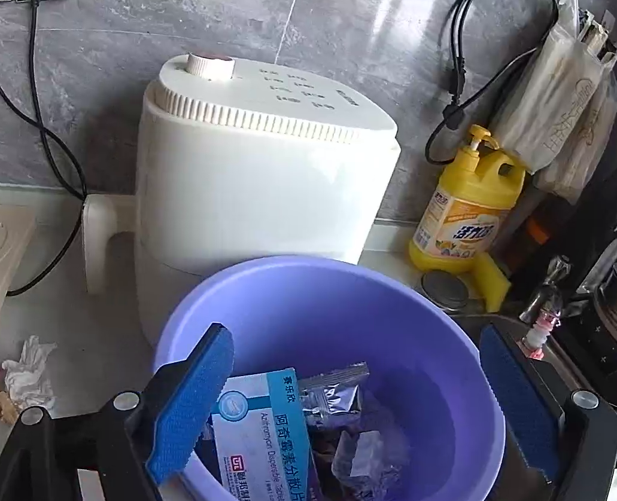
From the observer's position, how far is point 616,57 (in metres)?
0.36

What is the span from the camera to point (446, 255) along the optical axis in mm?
546

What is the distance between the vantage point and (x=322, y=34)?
38.2cm

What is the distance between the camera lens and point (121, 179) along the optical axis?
0.44 meters

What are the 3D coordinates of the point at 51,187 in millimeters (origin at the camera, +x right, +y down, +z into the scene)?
(-360, -79, 413)

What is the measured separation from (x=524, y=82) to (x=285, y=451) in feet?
1.76

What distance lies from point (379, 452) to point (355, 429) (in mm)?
27

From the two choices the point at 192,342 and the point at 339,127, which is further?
the point at 339,127

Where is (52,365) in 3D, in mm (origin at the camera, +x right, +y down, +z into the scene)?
(-255, 115, 286)

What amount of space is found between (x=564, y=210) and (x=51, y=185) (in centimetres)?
82.1

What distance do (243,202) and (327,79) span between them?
0.20 m

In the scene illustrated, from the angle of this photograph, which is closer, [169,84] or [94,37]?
[169,84]

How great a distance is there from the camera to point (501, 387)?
0.09 meters

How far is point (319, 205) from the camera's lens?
249mm

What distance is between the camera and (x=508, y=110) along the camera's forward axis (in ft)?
1.47

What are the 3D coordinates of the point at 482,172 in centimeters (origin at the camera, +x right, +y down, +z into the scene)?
(24.7, -11.1, 47.7)

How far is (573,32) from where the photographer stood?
0.36 meters

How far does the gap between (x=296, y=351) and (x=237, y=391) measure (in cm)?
6.3

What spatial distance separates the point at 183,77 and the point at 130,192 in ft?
0.90

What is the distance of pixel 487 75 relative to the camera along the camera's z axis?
44.8 centimetres

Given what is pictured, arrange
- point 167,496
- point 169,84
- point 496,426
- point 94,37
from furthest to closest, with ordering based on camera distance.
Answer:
point 94,37 > point 167,496 > point 169,84 > point 496,426

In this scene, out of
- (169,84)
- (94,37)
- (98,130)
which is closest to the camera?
(169,84)

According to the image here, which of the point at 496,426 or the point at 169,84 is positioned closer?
the point at 496,426
